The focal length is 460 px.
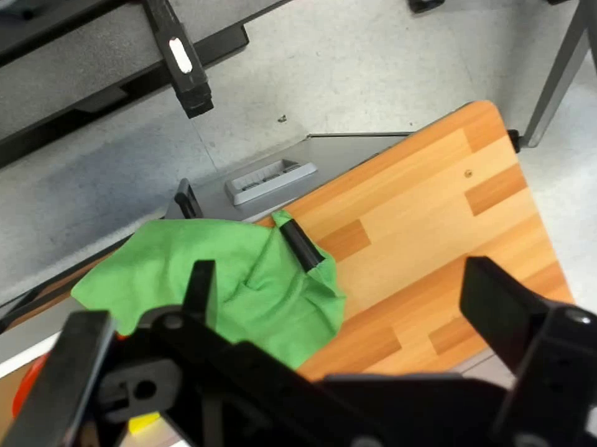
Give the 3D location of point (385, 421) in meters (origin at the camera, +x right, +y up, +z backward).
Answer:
(0.016, -0.036, -0.085)

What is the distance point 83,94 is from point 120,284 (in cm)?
21.9

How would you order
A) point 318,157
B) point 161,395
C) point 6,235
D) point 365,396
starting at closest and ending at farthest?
point 365,396 → point 161,395 → point 318,157 → point 6,235

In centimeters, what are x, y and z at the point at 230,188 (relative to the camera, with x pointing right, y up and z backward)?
(-9.7, 5.0, -64.1)

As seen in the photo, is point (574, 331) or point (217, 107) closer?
point (574, 331)

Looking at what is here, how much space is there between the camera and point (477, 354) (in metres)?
0.526

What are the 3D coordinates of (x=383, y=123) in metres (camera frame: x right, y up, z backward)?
(0.192, 0.230, -1.060)

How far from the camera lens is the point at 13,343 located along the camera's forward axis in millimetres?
523

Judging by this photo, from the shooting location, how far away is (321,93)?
1022 millimetres

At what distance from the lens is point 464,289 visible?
0.546 feet

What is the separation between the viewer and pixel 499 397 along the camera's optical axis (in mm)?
93

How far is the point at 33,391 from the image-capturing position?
0.279 feet

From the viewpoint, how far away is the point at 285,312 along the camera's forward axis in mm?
438

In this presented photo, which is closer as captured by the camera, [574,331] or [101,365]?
[101,365]

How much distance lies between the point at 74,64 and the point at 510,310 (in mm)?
270

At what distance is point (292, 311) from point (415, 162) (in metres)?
0.195

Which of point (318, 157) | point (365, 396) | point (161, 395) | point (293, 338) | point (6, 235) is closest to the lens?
point (365, 396)

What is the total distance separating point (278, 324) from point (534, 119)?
2.751ft

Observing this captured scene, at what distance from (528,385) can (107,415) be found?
0.088 metres

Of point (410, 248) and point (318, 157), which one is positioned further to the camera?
point (318, 157)

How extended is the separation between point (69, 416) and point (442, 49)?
112.4cm

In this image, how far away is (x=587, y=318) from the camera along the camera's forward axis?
12.2cm

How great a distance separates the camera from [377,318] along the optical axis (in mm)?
495
